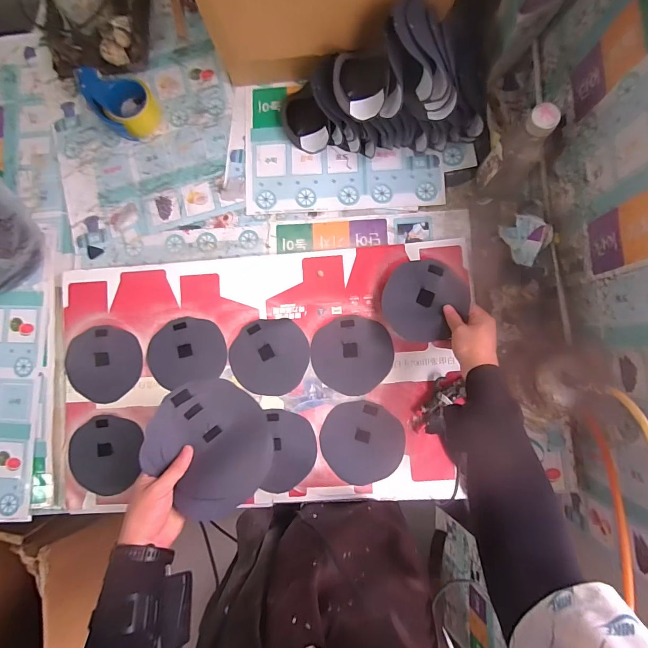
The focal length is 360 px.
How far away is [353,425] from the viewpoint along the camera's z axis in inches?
26.45

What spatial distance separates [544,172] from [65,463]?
107.4 cm

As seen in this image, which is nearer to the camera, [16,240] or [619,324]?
[619,324]

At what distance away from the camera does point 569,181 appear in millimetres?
643

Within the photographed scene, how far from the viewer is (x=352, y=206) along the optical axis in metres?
0.71

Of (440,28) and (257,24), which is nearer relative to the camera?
(440,28)

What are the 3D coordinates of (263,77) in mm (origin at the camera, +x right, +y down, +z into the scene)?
(-120, -490, 724)

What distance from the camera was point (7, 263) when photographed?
25.64 inches

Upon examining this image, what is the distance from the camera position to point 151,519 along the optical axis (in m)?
0.46

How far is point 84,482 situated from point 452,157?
0.94 meters

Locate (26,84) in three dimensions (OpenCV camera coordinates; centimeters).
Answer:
(-65.4, -52.6, 80.0)

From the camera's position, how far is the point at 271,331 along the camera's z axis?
692 millimetres

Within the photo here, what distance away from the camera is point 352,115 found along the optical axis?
62.0cm

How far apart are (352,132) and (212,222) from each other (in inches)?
12.58

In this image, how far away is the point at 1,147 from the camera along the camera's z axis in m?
0.81

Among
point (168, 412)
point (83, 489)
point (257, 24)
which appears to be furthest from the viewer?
point (83, 489)

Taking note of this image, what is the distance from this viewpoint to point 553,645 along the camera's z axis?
26.1 centimetres

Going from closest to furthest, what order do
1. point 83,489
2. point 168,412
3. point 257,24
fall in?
point 168,412, point 257,24, point 83,489

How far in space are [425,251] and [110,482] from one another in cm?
75.2

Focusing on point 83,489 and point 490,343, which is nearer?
point 490,343

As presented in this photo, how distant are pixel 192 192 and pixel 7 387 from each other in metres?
0.53

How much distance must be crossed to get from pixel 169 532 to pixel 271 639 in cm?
18.3

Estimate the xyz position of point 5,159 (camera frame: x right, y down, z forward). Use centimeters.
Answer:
(-68.3, -35.2, 78.0)
